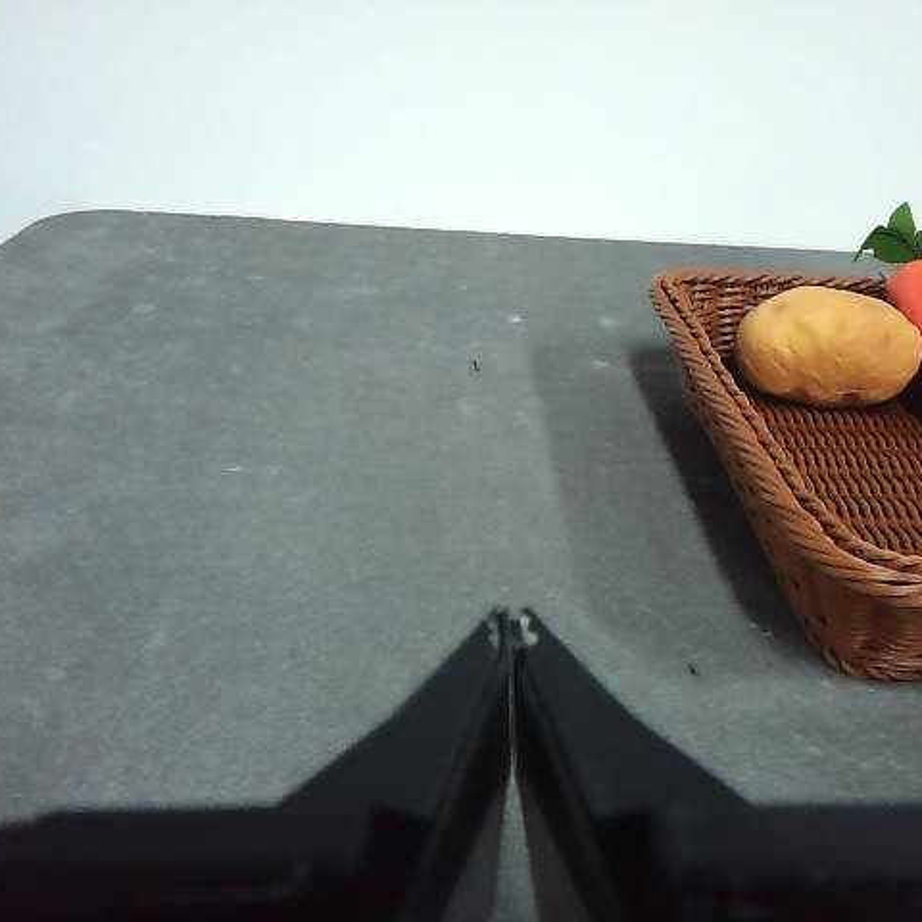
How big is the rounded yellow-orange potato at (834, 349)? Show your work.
Physical span ≈ 9.1 cm
Edges: (739, 332), (918, 364)
Apparent span = √((918 − 739)² + (364 − 332)²) = 182 px
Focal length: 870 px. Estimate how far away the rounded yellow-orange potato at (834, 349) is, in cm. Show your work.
Distance from the camera = focal length × physical span / apparent span = 870 × 9.1 / 182 = 43.5 cm
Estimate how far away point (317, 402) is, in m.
0.46
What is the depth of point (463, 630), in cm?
31.5
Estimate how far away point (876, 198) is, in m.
0.77
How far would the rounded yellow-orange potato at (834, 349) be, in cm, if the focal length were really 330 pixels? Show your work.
Distance from the camera = focal length × physical span / apparent span = 330 × 9.1 / 182 = 16.5 cm
